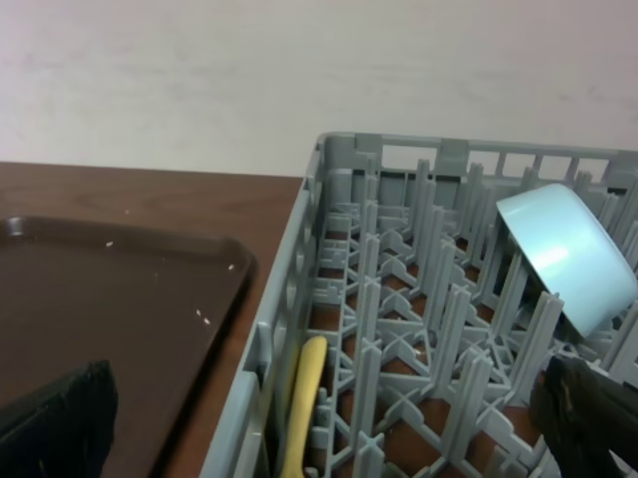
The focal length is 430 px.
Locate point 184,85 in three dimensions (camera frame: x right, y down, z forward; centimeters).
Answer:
(-17.8, -20.2, 56.6)

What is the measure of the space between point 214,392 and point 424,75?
17.56 inches

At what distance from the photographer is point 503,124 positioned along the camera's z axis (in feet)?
1.844

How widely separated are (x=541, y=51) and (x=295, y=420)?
1.684 feet

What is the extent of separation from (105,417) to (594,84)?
24.79 inches

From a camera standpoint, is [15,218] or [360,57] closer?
[15,218]

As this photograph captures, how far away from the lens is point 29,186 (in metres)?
0.571

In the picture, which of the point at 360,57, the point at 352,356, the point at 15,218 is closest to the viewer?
the point at 352,356

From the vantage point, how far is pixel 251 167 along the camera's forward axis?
0.617 metres

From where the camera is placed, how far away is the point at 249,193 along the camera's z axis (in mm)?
573

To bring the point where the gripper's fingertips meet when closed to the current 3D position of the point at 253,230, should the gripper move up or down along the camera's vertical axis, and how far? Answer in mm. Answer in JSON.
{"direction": "up", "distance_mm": 44}

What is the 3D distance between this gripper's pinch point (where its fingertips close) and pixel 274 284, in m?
0.145

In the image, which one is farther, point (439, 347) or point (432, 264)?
point (432, 264)

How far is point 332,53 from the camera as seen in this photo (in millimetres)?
536

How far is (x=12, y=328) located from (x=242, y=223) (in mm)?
241

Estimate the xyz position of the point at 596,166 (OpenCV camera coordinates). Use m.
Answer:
(0.311, -0.081, 0.479)

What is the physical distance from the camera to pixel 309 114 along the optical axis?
22.60 inches

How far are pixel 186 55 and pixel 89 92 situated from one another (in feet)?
0.490

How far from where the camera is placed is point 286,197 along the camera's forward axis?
56.5 cm

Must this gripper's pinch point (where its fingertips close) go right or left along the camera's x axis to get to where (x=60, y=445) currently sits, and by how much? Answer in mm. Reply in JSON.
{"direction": "left", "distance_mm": 46}

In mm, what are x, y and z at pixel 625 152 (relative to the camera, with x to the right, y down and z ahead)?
(328, -93, 456)

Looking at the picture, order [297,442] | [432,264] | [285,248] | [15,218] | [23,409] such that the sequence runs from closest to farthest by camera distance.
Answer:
1. [23,409]
2. [297,442]
3. [285,248]
4. [432,264]
5. [15,218]

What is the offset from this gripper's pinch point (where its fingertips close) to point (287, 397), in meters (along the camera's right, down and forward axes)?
(-0.019, 0.060, 0.161)

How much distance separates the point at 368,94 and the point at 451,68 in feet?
0.349

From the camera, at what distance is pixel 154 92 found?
1.879ft

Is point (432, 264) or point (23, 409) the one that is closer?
point (23, 409)

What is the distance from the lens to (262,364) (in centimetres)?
21.3
